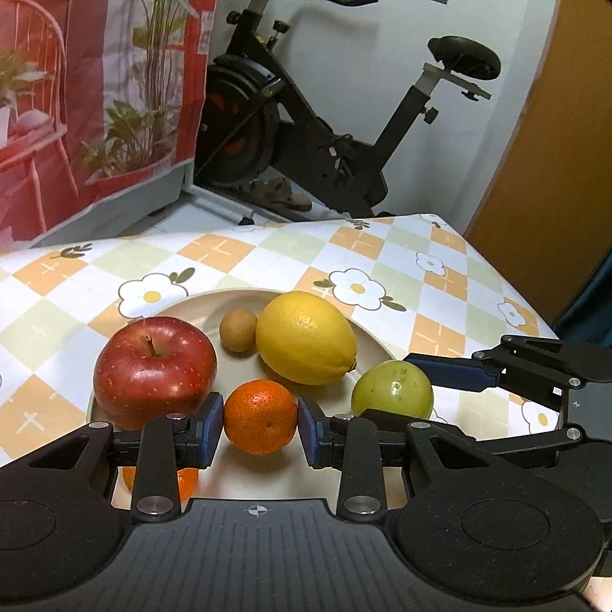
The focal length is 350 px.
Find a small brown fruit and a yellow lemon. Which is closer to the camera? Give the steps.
Small brown fruit: at (238, 331), depth ≈ 22.8 cm
Yellow lemon: at (306, 336), depth ≈ 19.7 cm
Depths: 19.7 < 22.8
Closer to the camera: yellow lemon
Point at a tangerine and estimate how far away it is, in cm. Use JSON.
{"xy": [261, 417], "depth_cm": 14.2}
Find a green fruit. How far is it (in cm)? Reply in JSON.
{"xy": [392, 389], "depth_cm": 16.9}
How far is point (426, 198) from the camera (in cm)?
116.3
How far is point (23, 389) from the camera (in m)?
0.193
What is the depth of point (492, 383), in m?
0.162
